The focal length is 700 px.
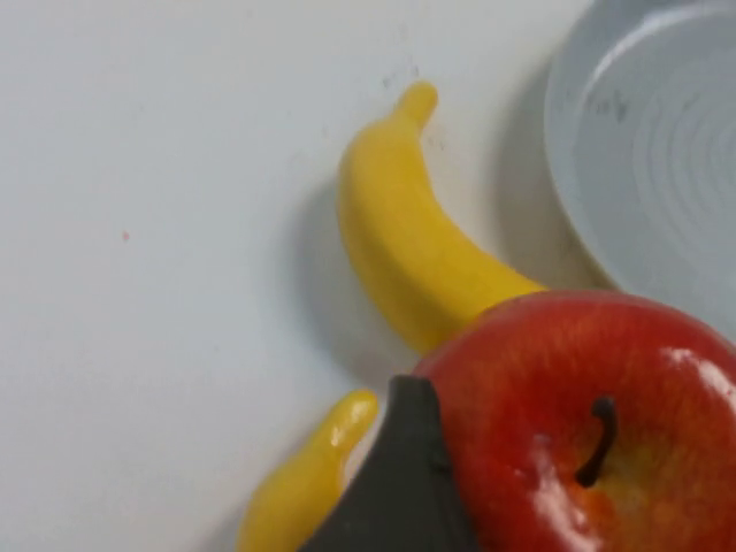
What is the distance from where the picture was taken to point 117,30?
0.33 m

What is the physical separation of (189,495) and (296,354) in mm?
59

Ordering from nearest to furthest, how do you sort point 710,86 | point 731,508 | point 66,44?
point 731,508 → point 710,86 → point 66,44

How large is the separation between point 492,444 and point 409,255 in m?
0.12

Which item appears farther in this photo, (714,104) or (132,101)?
(132,101)

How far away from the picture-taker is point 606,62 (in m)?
0.29

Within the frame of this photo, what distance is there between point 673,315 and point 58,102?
0.29 meters

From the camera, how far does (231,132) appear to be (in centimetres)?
29.9

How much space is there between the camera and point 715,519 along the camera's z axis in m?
0.10

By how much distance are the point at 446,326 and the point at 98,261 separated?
0.14 metres

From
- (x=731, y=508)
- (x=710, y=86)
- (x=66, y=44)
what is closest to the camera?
(x=731, y=508)

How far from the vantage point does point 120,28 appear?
33.2cm

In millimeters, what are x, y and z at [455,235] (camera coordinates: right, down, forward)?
(31, -19, 234)

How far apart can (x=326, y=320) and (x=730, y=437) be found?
0.17 m

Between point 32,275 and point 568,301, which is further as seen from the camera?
point 32,275

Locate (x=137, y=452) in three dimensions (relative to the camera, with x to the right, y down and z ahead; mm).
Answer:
(-77, 55, 240)

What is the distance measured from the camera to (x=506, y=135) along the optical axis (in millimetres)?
284

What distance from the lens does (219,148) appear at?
296 mm

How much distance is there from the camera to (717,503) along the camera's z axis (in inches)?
4.15

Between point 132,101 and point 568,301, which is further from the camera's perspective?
point 132,101

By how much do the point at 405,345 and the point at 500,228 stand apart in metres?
0.06

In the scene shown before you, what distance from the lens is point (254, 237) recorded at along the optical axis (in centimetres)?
27.5

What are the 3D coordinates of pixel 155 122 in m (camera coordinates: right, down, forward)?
(-0.090, -0.074, 0.305)
